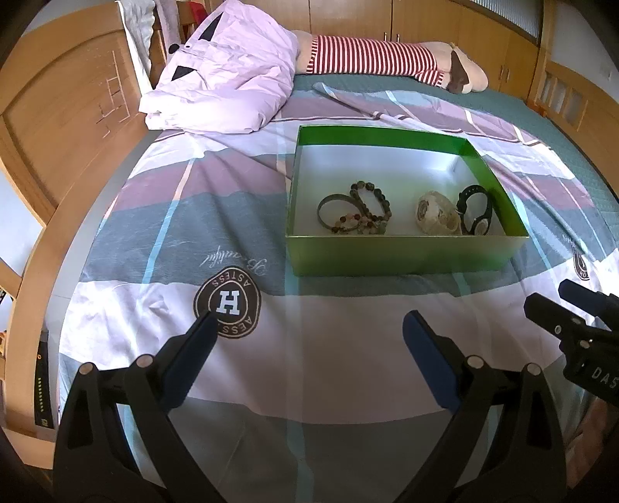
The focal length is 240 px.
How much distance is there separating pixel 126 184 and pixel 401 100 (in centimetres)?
74.1

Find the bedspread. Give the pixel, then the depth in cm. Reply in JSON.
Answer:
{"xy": [186, 217], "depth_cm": 32.2}

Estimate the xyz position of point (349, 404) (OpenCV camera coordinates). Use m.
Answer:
(0.035, 0.142, 0.179)

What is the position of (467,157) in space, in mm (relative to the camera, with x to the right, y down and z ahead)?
(257, -144, 308)

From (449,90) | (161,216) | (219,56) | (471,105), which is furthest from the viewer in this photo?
(449,90)

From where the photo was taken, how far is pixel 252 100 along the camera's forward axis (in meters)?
0.422

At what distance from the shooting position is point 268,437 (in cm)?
16.1

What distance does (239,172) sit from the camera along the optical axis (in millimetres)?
365

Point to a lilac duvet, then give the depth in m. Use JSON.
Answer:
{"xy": [228, 85], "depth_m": 0.449}

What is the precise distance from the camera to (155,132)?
521 mm

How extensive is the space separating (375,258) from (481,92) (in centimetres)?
123.6

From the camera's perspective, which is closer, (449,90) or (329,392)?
(329,392)

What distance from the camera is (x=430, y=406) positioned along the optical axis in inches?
6.58

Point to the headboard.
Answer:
[66,128]

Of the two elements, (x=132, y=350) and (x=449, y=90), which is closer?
(x=132, y=350)

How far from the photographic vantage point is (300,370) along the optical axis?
0.199 m

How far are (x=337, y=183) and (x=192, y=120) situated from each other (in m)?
0.340

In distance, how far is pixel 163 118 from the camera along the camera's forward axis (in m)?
0.390

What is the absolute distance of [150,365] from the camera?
6.3 centimetres

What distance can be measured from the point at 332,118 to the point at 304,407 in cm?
53.0
